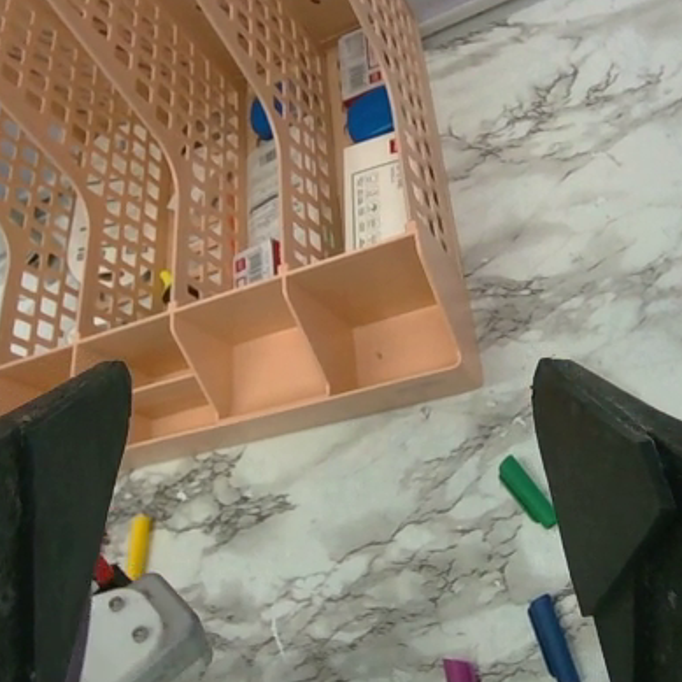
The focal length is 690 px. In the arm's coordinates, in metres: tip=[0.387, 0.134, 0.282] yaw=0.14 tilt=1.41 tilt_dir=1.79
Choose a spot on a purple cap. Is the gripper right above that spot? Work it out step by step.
Purple cap: at (458, 670)
Going straight down, the gripper lands at: (575, 545)
Error right in the image ≈ -0.066 m
Error up in the image ≈ -0.056 m
Image right, in the arm's axes = (cos(yaw), sin(yaw)) = (cos(0.14), sin(0.14)) = (0.990, 0.140)
Image up, in the arm's axes = (-sin(yaw), cos(yaw)) = (-0.140, 0.990)
Move = error right × image right + error up × image up = -0.066 × (0.990, 0.140) + (-0.056) × (-0.140, 0.990) = (-0.058, -0.065) m
Goal = tip + move = (0.387, 0.134) + (-0.058, -0.065) = (0.329, 0.069) m
Distance to move = √((-0.058)² + (-0.065)²) = 0.087 m
Lined up (within 0.02 m)? 0.087 ≥ 0.02, so no
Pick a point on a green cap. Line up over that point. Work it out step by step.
Green cap: at (532, 500)
Going straight down, the gripper lands at: (575, 545)
Error right in the image ≈ -0.017 m
Error up in the image ≈ 0.023 m
Image right, in the arm's axes = (cos(yaw), sin(yaw)) = (cos(0.14), sin(0.14)) = (0.990, 0.140)
Image up, in the arm's axes = (-sin(yaw), cos(yaw)) = (-0.140, 0.990)
Move = error right × image right + error up × image up = -0.017 × (0.990, 0.140) + 0.023 × (-0.140, 0.990) = (-0.020, 0.020) m
Goal = tip + move = (0.387, 0.134) + (-0.020, 0.020) = (0.367, 0.154) m
Distance to move = √((-0.020)² + 0.020²) = 0.028 m
Already lined up (within 0.02 m)? 0.028 ≥ 0.02, so no
